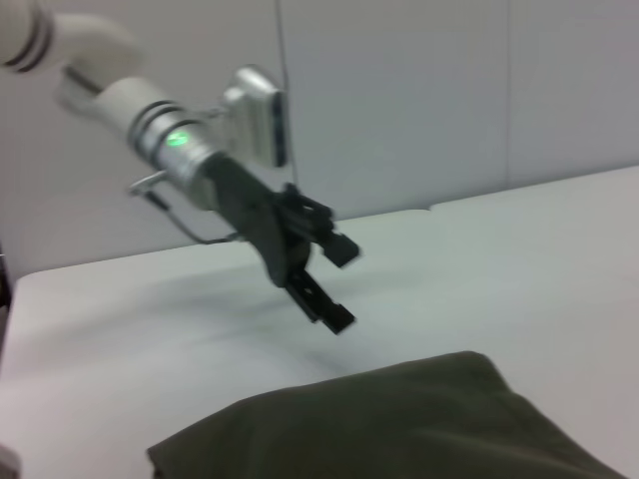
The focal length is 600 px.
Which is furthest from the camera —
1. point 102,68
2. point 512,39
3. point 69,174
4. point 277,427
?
point 512,39

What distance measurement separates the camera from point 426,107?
3.184 feet

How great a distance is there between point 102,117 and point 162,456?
0.32 m

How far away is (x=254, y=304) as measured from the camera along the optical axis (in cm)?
64.4

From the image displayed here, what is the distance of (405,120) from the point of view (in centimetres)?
96.3

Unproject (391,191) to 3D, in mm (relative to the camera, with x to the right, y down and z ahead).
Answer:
(109, -82, 987)

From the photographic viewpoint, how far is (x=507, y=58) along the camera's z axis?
1.00 metres

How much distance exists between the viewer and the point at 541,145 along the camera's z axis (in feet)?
3.54

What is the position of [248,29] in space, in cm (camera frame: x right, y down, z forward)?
(-10.6, -29.1, 83.4)

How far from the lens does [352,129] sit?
933 millimetres

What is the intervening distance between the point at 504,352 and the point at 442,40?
0.61 metres

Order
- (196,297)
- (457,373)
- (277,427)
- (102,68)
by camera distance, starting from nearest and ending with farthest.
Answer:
(277,427), (457,373), (102,68), (196,297)

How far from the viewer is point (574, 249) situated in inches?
28.90

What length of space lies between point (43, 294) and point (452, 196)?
0.65 meters

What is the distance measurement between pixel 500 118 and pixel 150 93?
0.66 metres

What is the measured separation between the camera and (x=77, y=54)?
530 mm

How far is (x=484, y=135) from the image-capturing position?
1.03 metres

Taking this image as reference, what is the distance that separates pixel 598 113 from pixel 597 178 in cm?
11.8

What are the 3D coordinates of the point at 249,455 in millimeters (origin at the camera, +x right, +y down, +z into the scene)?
(-47, 132, 375)

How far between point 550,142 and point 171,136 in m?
0.78

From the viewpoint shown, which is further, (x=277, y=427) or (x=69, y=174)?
(x=69, y=174)

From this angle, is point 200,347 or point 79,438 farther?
point 200,347
